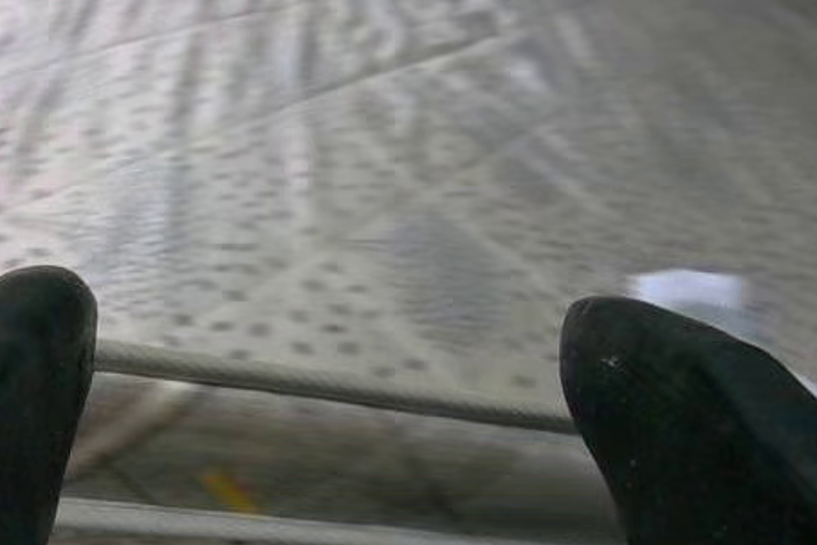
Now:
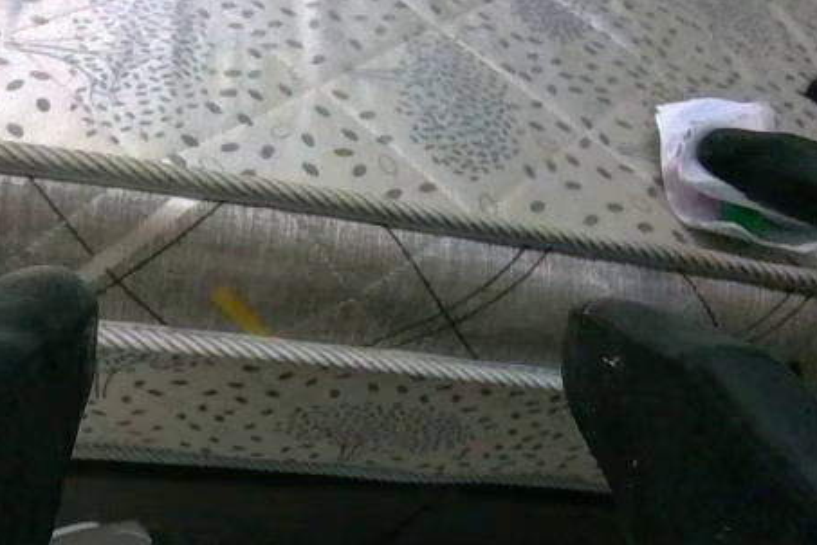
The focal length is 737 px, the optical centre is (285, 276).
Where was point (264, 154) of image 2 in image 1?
[255, 332]
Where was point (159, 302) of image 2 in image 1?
[148, 483]
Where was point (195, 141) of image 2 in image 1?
[188, 320]
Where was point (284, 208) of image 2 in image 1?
[274, 389]
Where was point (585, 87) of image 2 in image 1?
[564, 254]
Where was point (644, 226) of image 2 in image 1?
hidden
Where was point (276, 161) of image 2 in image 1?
[267, 339]
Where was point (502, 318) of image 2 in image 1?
[490, 496]
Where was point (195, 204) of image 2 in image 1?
[186, 387]
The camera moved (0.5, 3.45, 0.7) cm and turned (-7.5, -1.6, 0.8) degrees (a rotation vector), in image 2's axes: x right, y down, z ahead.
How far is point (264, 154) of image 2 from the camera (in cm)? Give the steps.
Match in image 1: (255, 332)
Lens distortion: small
Without the rotation = (255, 332) rotated by (7.5, 1.6, -0.8) degrees = (276, 236)
Shift in y = 236 − 154 = 82 px
Pixels from centre = 236 − 276 = -40 px
Depth = (focal length × move down − pixels from centre × move ahead) ÷ shift = (737 × 3.45 − (-40) × 0.7) ÷ 82 = (2542.65 − (-28)) ÷ 82 = 2570.65 ÷ 82 = 31.3 cm
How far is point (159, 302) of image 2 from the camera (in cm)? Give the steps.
Match in image 1: (148, 483)
Lens distortion: small
Without the rotation = (148, 483) rotated by (7.5, 1.6, -0.8) degrees = (175, 383)
Shift in y = 383 − 302 = 81 px
Pixels from centre = 383 − 276 = 107 px
Depth = (focal length × move down − pixels from centre × move ahead) ÷ shift = (737 × 3.45 − 107 × 0.7) ÷ 81 = (2542.65 − 74.9) ÷ 81 = 2467.75 ÷ 81 = 30.5 cm
